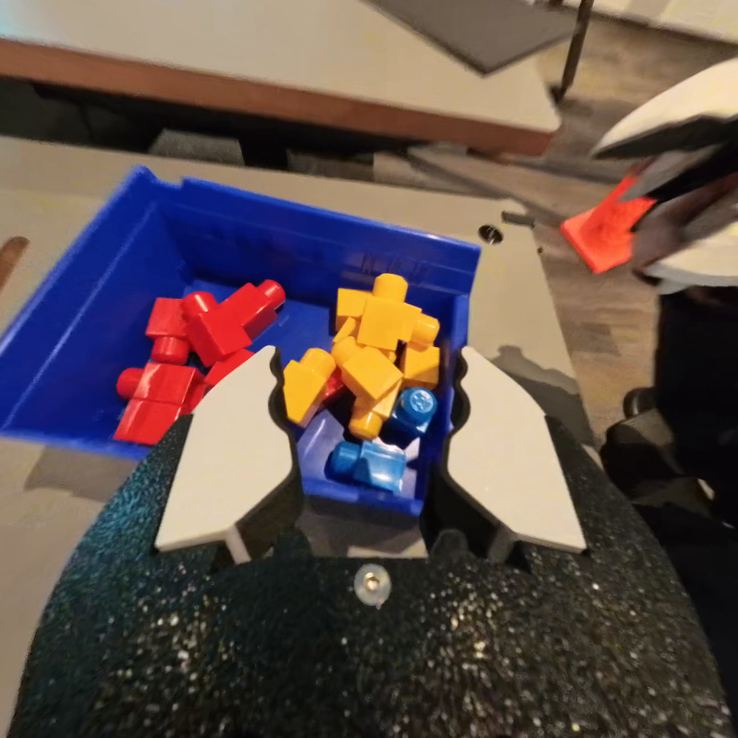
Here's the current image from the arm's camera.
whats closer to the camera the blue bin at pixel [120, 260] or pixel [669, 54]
The blue bin at pixel [120, 260], I think.
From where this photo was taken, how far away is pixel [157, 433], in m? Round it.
About 0.23m.
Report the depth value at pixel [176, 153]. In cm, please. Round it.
Looks like 43cm.
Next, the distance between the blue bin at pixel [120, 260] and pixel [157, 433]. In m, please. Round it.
roughly 0.13m
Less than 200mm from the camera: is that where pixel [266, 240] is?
No.
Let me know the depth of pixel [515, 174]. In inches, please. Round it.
64in from the camera.
